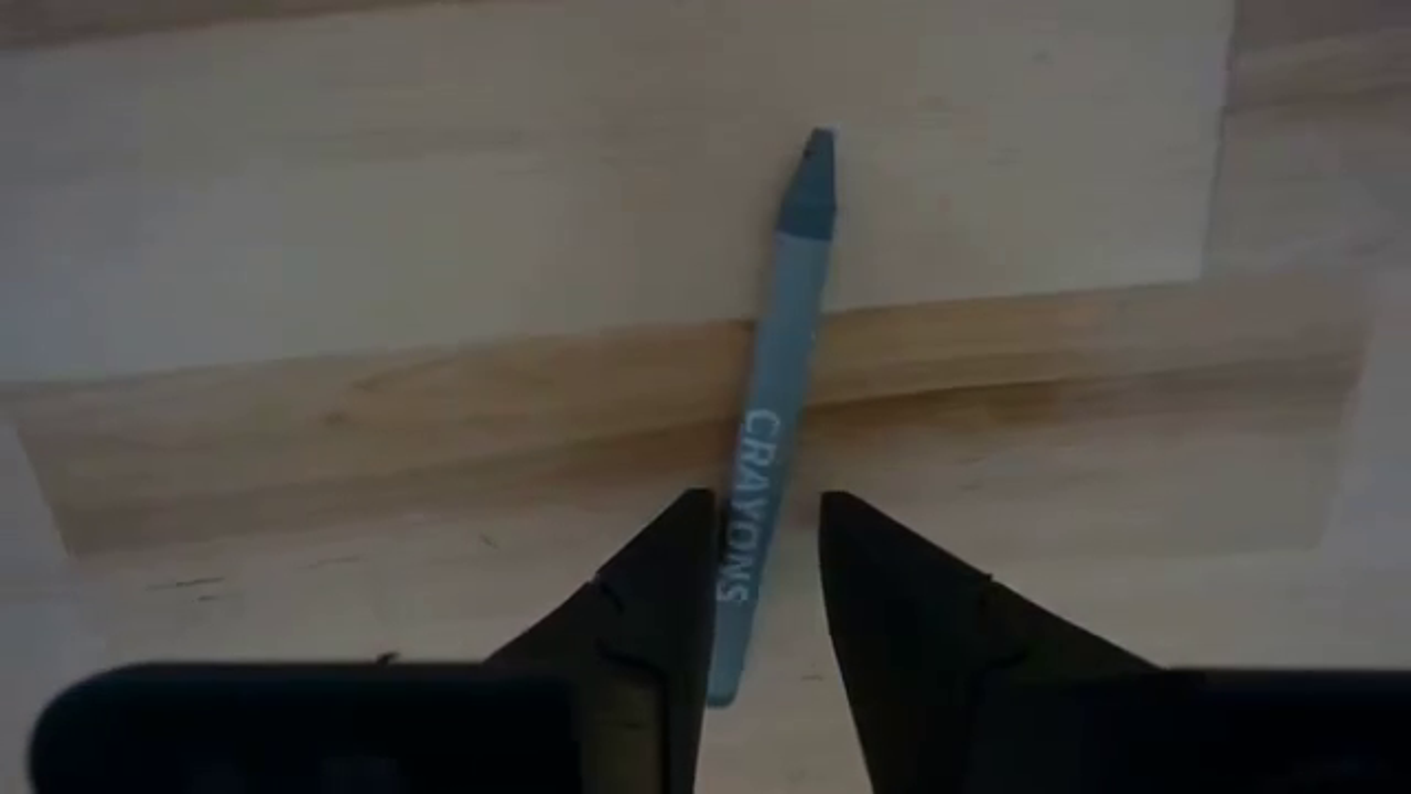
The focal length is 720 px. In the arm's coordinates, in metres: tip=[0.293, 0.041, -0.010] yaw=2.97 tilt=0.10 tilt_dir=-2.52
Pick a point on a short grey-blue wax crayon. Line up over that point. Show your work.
Short grey-blue wax crayon: pixel (768, 420)
Spot straight below the gripper: (775, 525)
Offset right in the picture: about -0.001 m
Offset up in the picture: about 0.017 m
Picture right, in the arm's axes = (cos(yaw), sin(yaw)) = (cos(2.97), sin(2.97)) = (-0.985, 0.171)
Picture up, in the arm's axes = (-sin(yaw), cos(yaw)) = (-0.171, -0.985)
Move = offset right * picture right + offset up * picture up = -0.001 * (-0.985, 0.171) + 0.017 * (-0.171, -0.985) = (-0.002, -0.017) m
New position = tip + move = (0.293, 0.041) + (-0.002, -0.017) = (0.291, 0.024) m
Distance to move = sqrt((-0.002)^2 + (-0.017)^2) = 0.017 m
Lined up before moving (within 0.02 m)? 0.017 < 0.02, so yes
